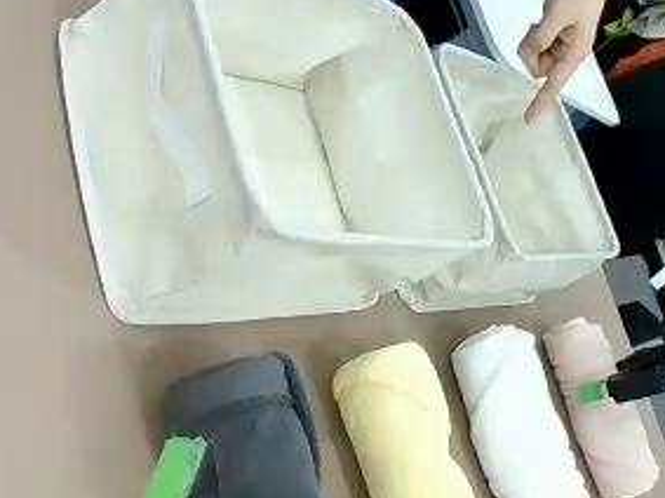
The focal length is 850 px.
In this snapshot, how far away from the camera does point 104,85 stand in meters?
0.534

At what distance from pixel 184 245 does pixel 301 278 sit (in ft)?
0.297

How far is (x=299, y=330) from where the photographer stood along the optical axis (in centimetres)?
63.6

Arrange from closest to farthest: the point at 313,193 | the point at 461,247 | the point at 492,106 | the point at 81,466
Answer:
the point at 81,466 < the point at 461,247 < the point at 313,193 < the point at 492,106

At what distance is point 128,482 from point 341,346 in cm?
24.4

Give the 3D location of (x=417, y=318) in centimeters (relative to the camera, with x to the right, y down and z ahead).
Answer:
(7.6, 6.3, 76.7)

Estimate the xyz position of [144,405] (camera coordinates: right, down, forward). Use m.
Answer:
(-0.114, 0.093, 0.500)

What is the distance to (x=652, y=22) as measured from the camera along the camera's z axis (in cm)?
422.3

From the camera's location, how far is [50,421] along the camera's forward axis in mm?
443

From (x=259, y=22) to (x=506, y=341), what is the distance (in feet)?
1.158

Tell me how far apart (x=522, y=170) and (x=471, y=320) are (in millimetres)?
221

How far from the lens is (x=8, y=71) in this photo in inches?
20.02

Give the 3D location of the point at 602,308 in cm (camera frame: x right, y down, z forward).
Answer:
(37.9, 8.7, 115.8)

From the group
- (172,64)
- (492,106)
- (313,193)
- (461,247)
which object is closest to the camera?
(172,64)

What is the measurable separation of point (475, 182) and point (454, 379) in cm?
20.5

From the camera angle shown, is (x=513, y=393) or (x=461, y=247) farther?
(x=513, y=393)

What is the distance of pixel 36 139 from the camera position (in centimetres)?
50.9

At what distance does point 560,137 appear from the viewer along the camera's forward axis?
95.5 cm

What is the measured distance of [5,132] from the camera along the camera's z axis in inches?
19.34

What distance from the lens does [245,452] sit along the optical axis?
0.461 meters

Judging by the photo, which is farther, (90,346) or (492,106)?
(492,106)

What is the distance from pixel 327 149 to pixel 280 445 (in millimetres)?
328

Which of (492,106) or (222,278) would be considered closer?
(222,278)
